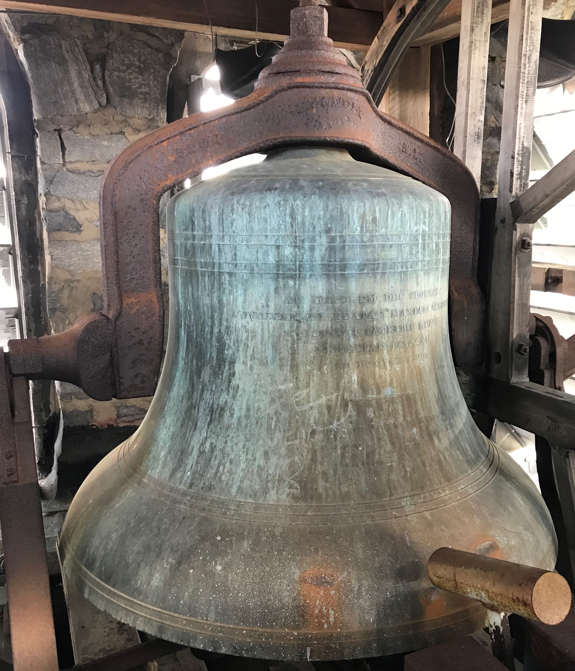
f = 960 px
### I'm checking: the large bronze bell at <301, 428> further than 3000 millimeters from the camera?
No

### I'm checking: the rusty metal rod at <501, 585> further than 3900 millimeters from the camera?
No

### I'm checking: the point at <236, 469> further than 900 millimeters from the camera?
Yes

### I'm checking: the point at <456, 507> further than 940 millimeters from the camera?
Yes

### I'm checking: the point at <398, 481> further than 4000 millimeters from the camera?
No

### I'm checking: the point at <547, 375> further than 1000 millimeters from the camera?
Yes

